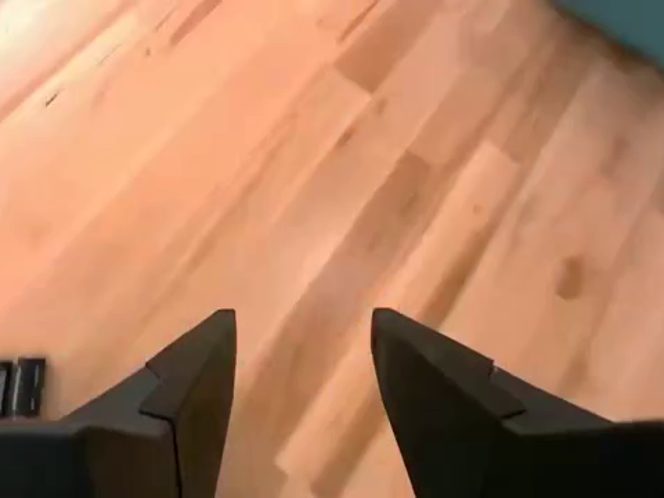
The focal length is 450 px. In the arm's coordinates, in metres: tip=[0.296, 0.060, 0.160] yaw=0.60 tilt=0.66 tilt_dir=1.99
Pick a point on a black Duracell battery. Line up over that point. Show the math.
Black Duracell battery: pixel (28, 378)
Going straight down, the gripper lands at: (249, 365)
Offset right in the picture ~ -0.124 m
Offset up in the picture ~ -0.009 m
Picture right, in the arm's axes = (cos(yaw), sin(yaw)) = (cos(0.60), sin(0.60)) = (0.825, 0.565)
Picture up, in the arm's axes = (-sin(yaw), cos(yaw)) = (-0.565, 0.825)
Move = offset right * picture right + offset up * picture up = -0.124 * (0.825, 0.565) + (-0.009) * (-0.565, 0.825) = (-0.097, -0.077) m
Goal = tip + move = (0.296, 0.060) + (-0.097, -0.077) = (0.199, -0.017) m
Distance to move = sqrt((-0.097)**2 + (-0.077)**2) = 0.124 m
Lined up before the move (within 0.02 m)? 0.124 >= 0.02, so no
